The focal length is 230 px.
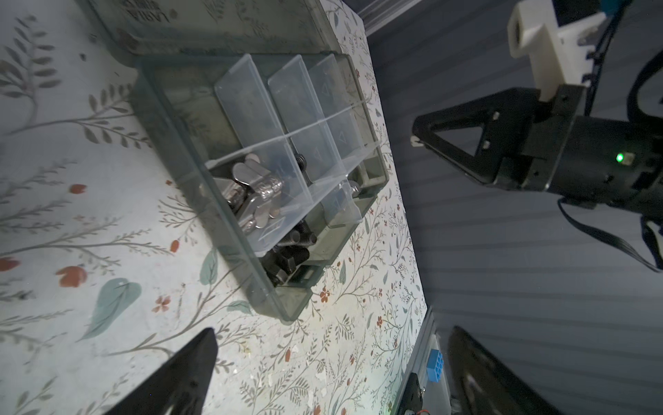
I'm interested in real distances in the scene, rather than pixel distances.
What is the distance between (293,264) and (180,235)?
10.1 centimetres

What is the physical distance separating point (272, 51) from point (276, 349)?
319 mm

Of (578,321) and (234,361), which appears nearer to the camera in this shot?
(234,361)

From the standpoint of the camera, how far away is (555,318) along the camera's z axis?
50.7cm

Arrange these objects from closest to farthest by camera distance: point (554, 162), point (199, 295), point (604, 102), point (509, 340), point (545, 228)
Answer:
point (554, 162) → point (199, 295) → point (604, 102) → point (545, 228) → point (509, 340)

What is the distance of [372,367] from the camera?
1.214 ft

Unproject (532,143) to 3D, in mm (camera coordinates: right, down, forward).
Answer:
(136, -40, 157)

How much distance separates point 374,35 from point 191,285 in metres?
0.664

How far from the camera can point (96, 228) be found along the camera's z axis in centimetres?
14.1

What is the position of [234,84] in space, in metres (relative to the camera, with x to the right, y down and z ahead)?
(-0.084, -0.099, 0.201)

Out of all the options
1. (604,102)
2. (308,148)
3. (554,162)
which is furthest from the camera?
(604,102)

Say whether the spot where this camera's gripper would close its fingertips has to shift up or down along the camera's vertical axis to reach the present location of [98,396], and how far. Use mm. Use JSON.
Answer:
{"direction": "down", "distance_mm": 50}

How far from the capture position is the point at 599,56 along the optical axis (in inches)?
6.92

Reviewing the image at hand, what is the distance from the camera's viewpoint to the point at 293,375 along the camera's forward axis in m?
0.244

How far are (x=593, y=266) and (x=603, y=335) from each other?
13.8 cm

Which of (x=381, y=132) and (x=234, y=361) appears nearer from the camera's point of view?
(x=234, y=361)

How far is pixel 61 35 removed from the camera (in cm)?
14.1

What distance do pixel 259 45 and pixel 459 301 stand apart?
2.231ft

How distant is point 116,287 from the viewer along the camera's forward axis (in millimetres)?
144

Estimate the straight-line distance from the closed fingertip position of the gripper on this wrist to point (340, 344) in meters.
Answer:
0.253

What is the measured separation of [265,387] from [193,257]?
133 millimetres

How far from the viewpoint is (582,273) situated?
0.466m

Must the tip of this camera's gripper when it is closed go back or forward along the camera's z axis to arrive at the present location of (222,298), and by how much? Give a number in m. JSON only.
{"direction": "forward", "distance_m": 0.102}

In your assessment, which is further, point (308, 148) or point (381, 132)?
point (381, 132)

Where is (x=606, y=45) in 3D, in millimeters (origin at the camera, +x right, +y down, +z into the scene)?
(206, -114, 174)

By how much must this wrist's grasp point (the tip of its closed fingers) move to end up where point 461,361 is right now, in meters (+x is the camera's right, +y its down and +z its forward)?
(0.047, 0.000, -0.011)

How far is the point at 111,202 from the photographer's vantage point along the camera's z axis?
148 millimetres
